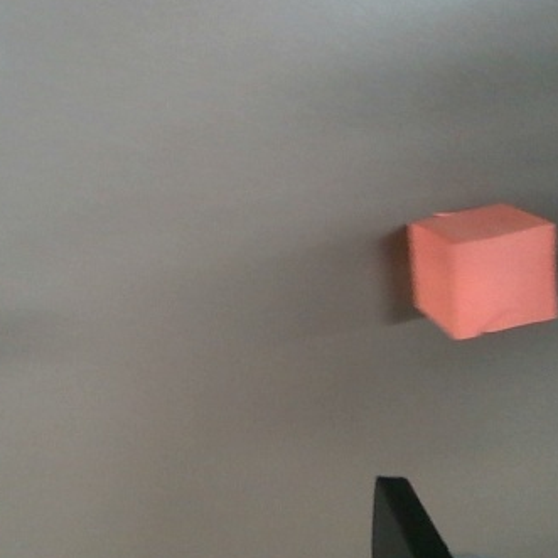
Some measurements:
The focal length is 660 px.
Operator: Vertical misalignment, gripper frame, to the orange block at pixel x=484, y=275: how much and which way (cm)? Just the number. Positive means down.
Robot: -3.8
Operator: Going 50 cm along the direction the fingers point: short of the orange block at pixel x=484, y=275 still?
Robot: no
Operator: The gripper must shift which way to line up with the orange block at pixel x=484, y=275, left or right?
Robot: right
